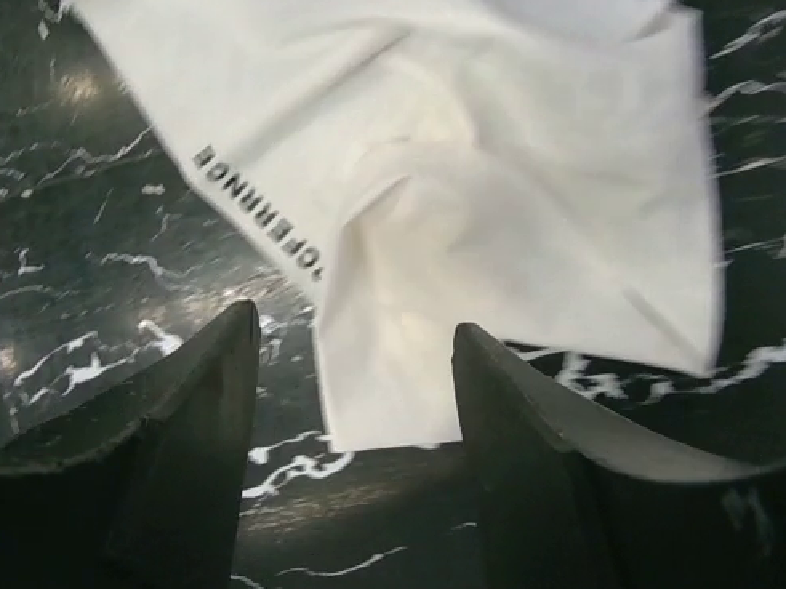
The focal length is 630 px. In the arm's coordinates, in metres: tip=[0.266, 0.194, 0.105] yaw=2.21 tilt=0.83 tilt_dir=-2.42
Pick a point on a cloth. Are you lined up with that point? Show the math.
Cloth: at (399, 64)
Spot straight below the gripper: (374, 295)
Error right in the picture ≈ 0.010 m
Error up in the picture ≈ 0.085 m
Picture right, in the arm's axes = (cos(yaw), sin(yaw)) = (cos(2.21), sin(2.21)) = (-0.597, 0.803)
Picture up, in the arm's axes = (-sin(yaw), cos(yaw)) = (-0.803, -0.597)
Move = error right × picture right + error up × picture up = 0.010 × (-0.597, 0.803) + 0.085 × (-0.803, -0.597) = (-0.074, -0.043) m
New position = tip + move = (0.266, 0.194) + (-0.074, -0.043) = (0.192, 0.151) m
Length of the move = √((-0.074)² + (-0.043)²) = 0.086 m
Lined up (within 0.02 m)? 0.086 ≥ 0.02, so no
